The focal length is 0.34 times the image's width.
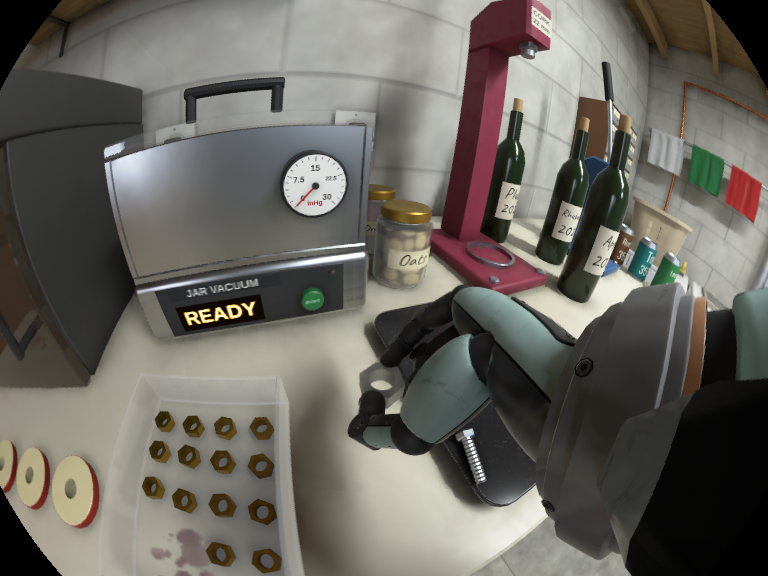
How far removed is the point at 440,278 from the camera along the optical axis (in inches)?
15.17

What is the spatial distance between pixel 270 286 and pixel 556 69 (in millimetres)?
1038

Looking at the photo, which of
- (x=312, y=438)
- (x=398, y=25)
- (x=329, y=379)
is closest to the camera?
(x=312, y=438)

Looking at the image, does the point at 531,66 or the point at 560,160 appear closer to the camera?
the point at 531,66

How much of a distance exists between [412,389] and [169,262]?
24.1 cm

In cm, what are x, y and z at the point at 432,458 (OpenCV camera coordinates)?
(3.6, 12.7, 16.3)

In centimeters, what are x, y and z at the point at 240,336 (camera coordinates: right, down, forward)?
(-15.3, 5.2, 24.6)

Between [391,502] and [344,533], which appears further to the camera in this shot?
[391,502]

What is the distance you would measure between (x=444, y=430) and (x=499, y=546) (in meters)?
0.141

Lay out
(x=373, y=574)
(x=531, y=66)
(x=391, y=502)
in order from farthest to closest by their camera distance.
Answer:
(x=531, y=66) → (x=391, y=502) → (x=373, y=574)

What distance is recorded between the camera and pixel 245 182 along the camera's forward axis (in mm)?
184

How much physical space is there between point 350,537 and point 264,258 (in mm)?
238

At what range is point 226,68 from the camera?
11.52 inches

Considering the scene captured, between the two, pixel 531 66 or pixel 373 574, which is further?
pixel 531 66

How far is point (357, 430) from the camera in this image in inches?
3.98

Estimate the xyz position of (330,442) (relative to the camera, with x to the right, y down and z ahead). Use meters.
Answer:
(-0.040, 0.115, 0.168)

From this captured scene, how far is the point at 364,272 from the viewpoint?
0.911 ft

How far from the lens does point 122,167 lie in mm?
121

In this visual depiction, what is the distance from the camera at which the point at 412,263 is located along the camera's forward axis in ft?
1.076

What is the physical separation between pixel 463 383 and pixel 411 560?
5.61 inches

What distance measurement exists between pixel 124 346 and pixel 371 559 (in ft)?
1.087

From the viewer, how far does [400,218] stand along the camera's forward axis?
301mm

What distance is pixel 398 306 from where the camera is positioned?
31.8 centimetres
